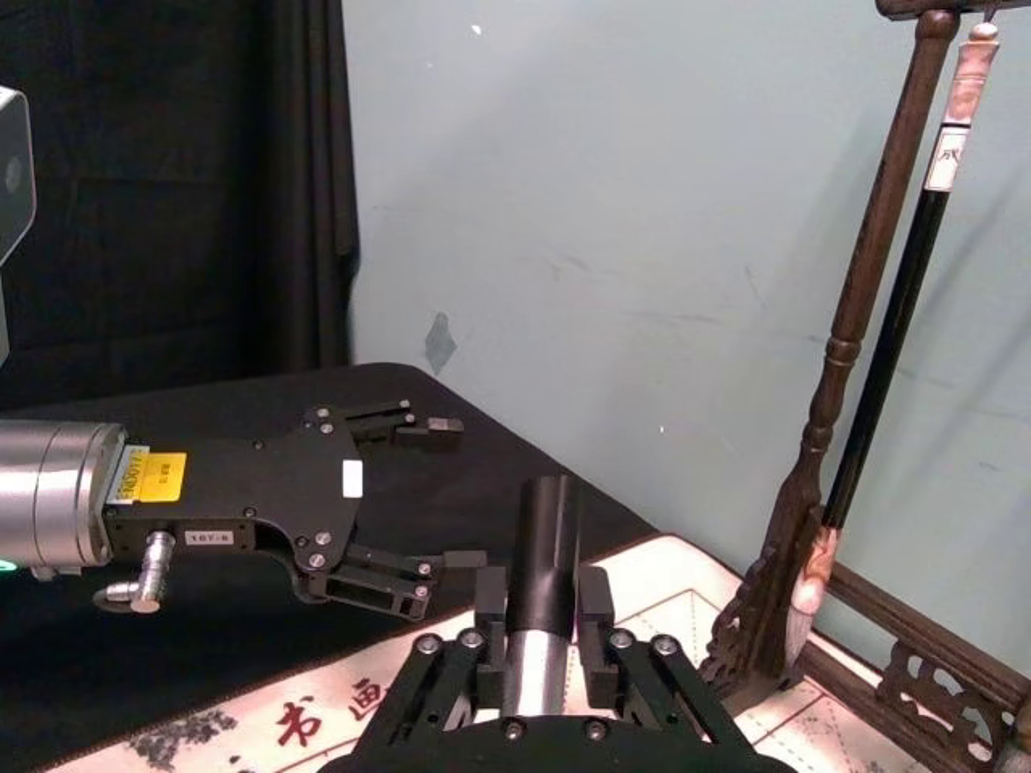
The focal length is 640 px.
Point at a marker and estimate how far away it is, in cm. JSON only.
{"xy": [543, 556], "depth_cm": 16.4}
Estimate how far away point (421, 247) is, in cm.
74.3
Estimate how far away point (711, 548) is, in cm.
46.9
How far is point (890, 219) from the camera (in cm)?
23.8
